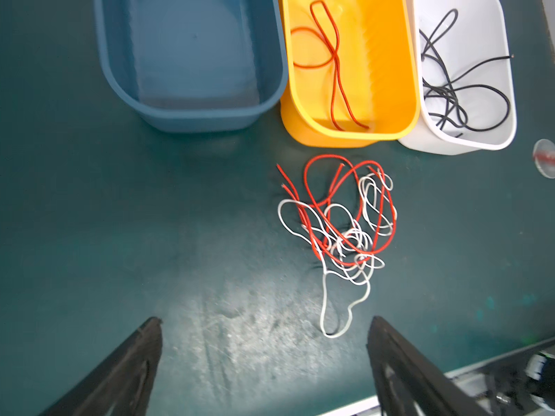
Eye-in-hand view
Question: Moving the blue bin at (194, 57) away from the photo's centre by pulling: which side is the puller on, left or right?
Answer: left

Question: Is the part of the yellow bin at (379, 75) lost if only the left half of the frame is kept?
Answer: yes

